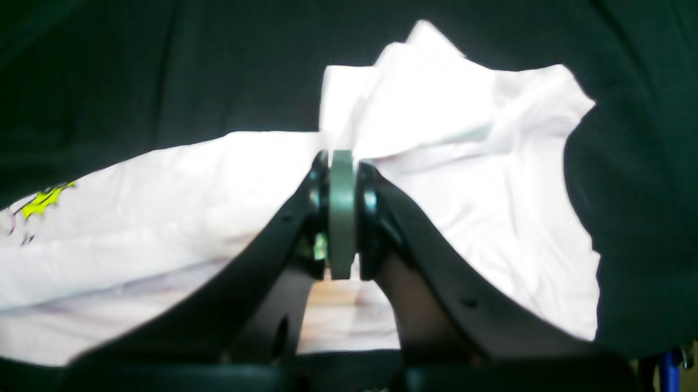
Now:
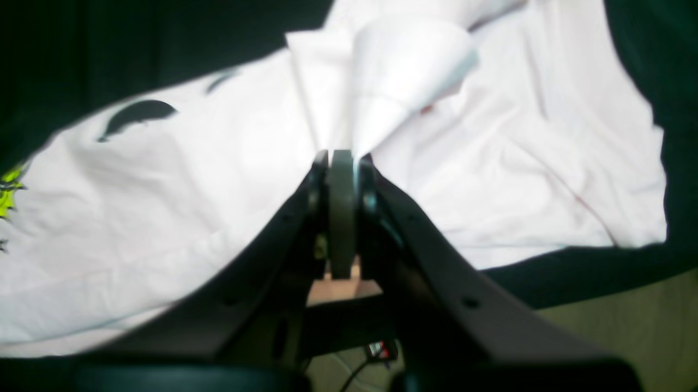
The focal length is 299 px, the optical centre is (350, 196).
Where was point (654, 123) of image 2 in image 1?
[592, 249]
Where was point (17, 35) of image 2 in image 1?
[101, 66]
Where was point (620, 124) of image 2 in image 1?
[567, 245]
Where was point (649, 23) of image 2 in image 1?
[596, 178]
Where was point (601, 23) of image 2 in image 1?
[563, 170]
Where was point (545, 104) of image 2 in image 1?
[515, 220]
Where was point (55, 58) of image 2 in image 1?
[132, 94]
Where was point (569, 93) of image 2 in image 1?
[534, 216]
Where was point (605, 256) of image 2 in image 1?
hidden
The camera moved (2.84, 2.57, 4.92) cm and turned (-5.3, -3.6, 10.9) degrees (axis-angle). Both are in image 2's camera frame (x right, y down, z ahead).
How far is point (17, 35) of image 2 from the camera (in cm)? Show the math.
Match in image 1: (101, 66)
Lens distortion: too large to triangulate
Depth by eye ≈ 22.9 cm
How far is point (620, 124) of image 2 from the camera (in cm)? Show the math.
Match in image 1: (567, 245)
Lens distortion: small
Without the rotation = (567, 245) rotated by (5.3, 3.6, -10.9) degrees = (599, 173)
Shift in y = 173 - 124 = 49 px
Pixels from centre = 173 - 196 = -23 px
Depth = (focal length · move down - pixels from centre · move ahead) / shift = (299 · 2.57 - (-23) · 4.92) / 49 = (768.43 - (-113.16)) / 49 = 881.59 / 49 = 18.0 cm
